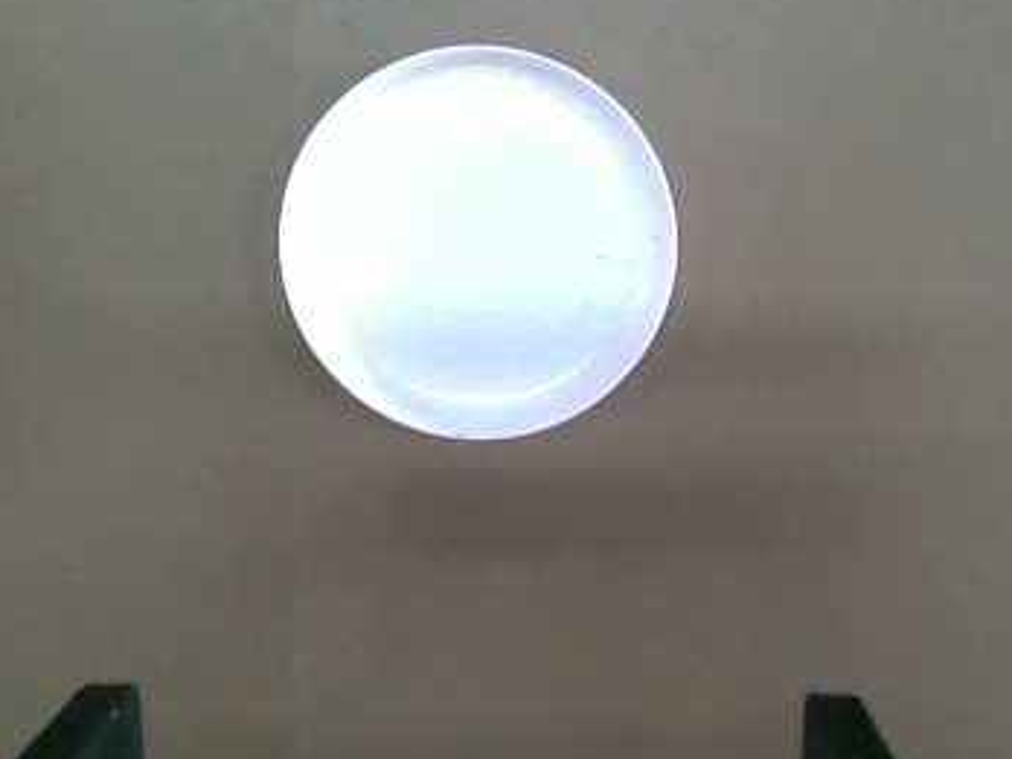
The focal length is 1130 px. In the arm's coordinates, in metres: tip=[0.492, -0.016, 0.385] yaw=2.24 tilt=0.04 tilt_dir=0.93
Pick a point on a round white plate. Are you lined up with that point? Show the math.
Round white plate: pixel (475, 225)
Spot straight below the gripper: (517, 308)
Offset right in the picture ≈ -0.020 m
Offset up in the picture ≈ 0.040 m
Picture right, in the arm's axes = (cos(yaw), sin(yaw)) = (cos(2.24), sin(2.24)) = (-0.620, 0.784)
Picture up, in the arm's axes = (-sin(yaw), cos(yaw)) = (-0.784, -0.620)
Move = offset right * picture right + offset up * picture up = -0.020 * (-0.620, 0.784) + 0.040 * (-0.784, -0.620) = (-0.019, -0.040) m
Target = tip + move = (0.492, -0.016) + (-0.019, -0.040) = (0.473, -0.056) m
Distance to move = sqrt((-0.019)^2 + (-0.040)^2) = 0.044 m
Lined up (within 0.02 m)? 0.044 >= 0.02, so no
